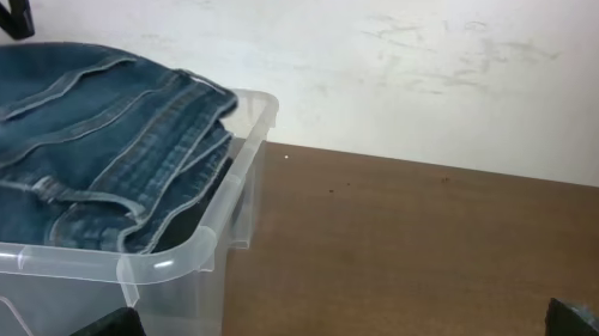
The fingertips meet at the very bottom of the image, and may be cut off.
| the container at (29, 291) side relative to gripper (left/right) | Left. |
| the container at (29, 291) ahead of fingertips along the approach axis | 2.5 in. |
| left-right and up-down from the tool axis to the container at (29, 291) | Left by 5.3 in; down by 1.7 in. |
